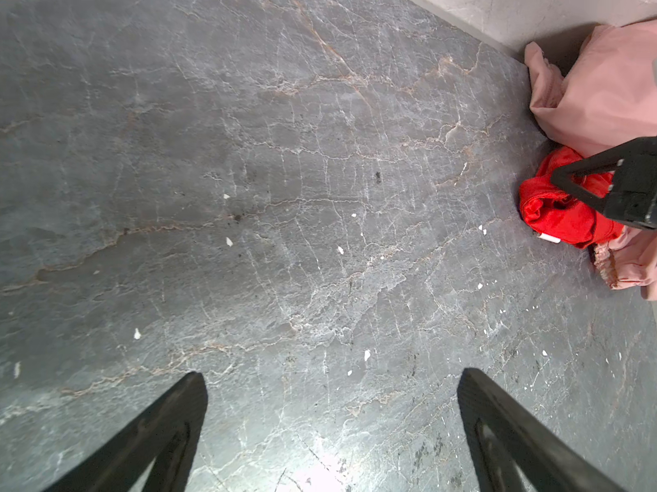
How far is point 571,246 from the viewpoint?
35.6 cm

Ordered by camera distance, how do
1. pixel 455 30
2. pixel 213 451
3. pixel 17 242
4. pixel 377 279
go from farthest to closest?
1. pixel 455 30
2. pixel 377 279
3. pixel 213 451
4. pixel 17 242

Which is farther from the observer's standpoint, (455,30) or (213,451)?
(455,30)

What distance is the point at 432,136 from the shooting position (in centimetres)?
24.8

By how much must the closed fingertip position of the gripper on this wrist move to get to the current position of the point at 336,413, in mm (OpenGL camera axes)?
(4, -49, -78)

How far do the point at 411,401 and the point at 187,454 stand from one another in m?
0.16

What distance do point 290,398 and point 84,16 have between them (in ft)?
0.70

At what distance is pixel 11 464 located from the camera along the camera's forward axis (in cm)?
11.1

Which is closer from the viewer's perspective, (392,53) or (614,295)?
(392,53)

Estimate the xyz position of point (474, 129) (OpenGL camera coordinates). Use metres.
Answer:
(0.154, 0.115, -0.282)

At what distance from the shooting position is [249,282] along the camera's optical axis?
15.9 centimetres

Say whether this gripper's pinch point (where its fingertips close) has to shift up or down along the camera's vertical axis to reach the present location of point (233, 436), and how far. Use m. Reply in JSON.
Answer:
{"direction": "down", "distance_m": 0.044}

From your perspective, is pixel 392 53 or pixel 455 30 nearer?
pixel 392 53

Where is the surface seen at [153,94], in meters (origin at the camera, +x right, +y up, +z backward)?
(-0.093, 0.075, -0.145)

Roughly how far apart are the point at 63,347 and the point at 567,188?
15.23 inches

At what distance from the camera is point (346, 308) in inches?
7.33

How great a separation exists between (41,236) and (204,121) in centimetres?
8.9

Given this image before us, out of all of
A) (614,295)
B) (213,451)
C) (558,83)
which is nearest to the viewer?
(213,451)

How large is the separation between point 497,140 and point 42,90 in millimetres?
366

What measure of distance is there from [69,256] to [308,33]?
194 mm

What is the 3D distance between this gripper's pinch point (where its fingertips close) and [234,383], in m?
0.08

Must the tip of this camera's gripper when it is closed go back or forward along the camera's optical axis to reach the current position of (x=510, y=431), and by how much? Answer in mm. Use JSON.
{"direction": "back", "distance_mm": 30}

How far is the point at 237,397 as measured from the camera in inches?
5.89

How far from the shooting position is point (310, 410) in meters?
0.17

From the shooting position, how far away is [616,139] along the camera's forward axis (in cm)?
31.9

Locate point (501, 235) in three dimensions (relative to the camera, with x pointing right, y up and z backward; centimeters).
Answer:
(18.0, 1.1, -28.2)

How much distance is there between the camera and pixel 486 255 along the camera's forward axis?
265mm
